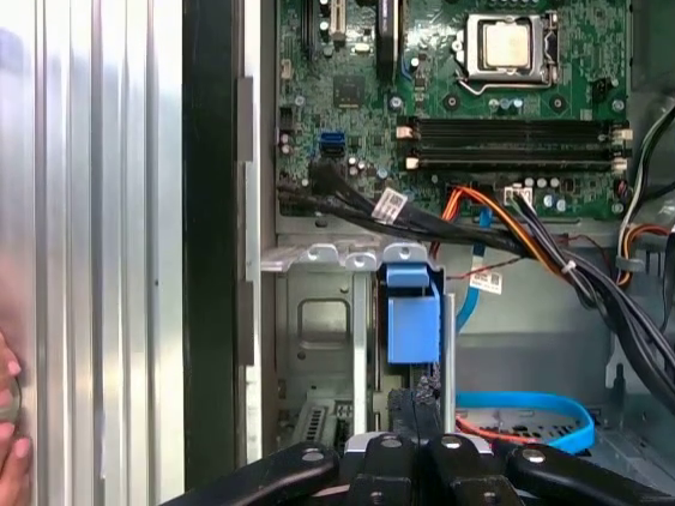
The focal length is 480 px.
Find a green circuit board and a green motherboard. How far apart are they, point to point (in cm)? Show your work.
Green circuit board: at (331, 86), depth ≈ 32.6 cm
Green motherboard: at (459, 56), depth ≈ 32.7 cm
Difference in the image plane ≈ 9.1 cm
Depth difference = 32.7 - 32.6 = 0.1 cm
Total distance = √(difference in the image plane² + depth difference²) = √(9.1² + 0.1²) = 9.1 cm
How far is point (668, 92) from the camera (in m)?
0.340
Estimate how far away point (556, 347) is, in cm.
35.3
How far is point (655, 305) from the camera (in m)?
0.278
